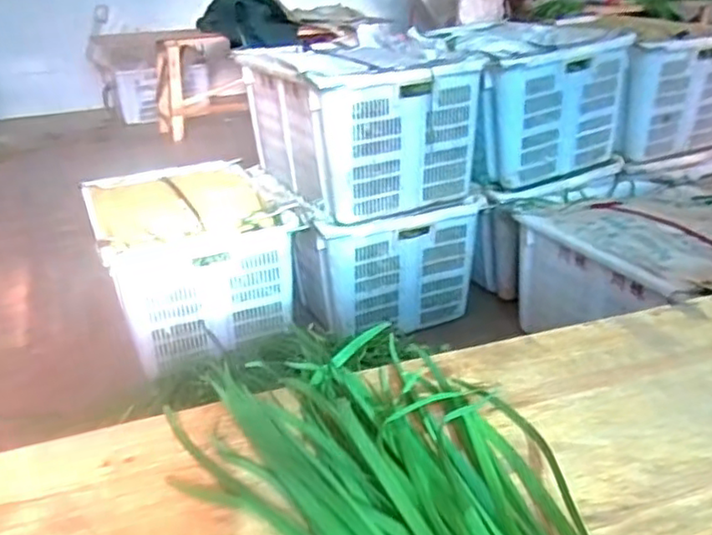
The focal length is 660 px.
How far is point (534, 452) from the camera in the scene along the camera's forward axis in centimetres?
50.3

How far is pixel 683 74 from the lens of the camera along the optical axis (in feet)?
6.53

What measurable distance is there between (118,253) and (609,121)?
4.711 ft

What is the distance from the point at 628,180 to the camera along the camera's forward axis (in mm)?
1930

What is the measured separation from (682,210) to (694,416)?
1.25 meters

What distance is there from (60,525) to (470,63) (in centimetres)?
142.4

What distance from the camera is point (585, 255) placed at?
152.9 cm

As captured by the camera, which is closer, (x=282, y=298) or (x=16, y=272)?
(x=282, y=298)

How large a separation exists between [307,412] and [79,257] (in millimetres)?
2252

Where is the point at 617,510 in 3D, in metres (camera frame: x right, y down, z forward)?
(0.179, 0.166, 0.452)

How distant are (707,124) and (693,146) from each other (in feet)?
0.29

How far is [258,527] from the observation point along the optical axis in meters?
0.45

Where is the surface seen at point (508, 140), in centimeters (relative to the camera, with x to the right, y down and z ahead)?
(42.4, -35.2, 184.1)

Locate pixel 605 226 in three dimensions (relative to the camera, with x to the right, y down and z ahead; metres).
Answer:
(0.591, -0.098, 1.569)

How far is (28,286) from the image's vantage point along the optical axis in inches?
89.69

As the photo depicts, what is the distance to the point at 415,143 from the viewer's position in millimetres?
1638

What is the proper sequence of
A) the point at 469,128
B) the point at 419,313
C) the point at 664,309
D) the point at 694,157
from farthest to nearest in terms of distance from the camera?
the point at 694,157 > the point at 419,313 > the point at 469,128 > the point at 664,309

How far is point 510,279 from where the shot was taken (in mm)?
2018

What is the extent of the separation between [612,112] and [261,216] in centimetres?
108.4

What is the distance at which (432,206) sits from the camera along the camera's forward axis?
1756 millimetres

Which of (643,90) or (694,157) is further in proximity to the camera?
(694,157)

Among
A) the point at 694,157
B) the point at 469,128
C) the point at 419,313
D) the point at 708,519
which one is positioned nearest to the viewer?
the point at 708,519

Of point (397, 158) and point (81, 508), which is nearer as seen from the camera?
point (81, 508)
